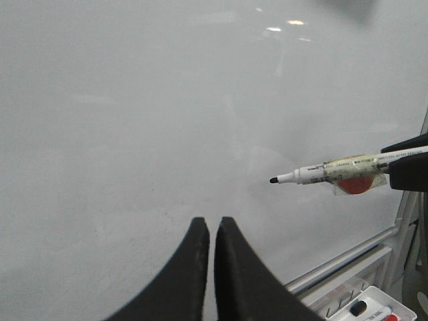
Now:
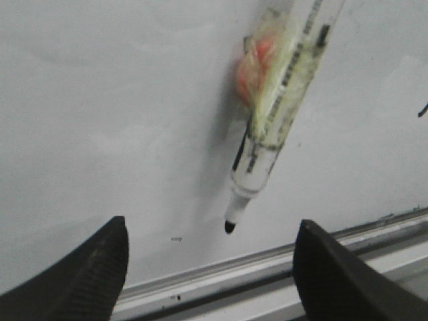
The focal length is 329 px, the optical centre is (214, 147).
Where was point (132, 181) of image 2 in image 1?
out of view
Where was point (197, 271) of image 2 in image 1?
out of view
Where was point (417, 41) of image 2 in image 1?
[209, 218]
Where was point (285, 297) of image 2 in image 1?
out of view
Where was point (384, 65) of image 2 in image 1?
hidden
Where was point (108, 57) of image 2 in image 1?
[10, 279]
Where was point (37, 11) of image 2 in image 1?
out of view
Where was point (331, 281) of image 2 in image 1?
on the gripper
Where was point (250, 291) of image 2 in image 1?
out of view
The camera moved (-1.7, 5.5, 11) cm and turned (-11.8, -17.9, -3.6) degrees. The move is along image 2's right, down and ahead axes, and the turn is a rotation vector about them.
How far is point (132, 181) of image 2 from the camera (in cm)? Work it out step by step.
Same point in image 1: out of view, so can't triangulate
Estimated depth ≈ 13.4 cm
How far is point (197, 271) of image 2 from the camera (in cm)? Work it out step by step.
Same point in image 1: out of view, so can't triangulate
Estimated depth ≈ 17.6 cm
